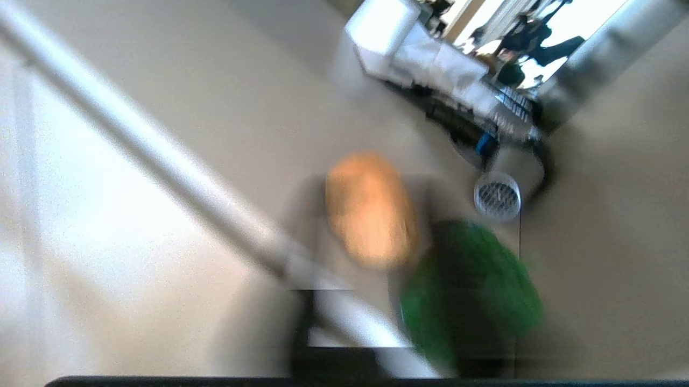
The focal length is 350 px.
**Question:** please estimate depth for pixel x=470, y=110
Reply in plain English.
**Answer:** About 51.1 centimetres.

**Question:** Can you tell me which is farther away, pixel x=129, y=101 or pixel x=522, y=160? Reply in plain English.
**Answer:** Looks like pixel x=522, y=160.

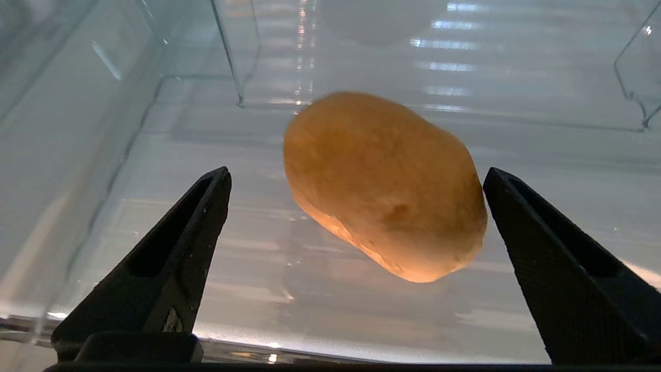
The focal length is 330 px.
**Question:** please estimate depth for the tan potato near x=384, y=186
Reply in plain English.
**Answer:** About 11.0 centimetres.

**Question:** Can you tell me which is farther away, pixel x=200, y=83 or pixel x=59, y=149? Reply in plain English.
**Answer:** Looks like pixel x=200, y=83.

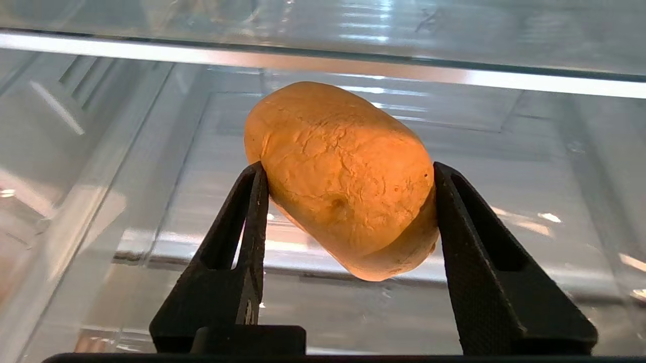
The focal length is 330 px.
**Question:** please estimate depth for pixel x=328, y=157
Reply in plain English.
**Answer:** About 10.5 centimetres.

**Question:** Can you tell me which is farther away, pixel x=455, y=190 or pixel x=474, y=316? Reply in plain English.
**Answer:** Looks like pixel x=455, y=190.

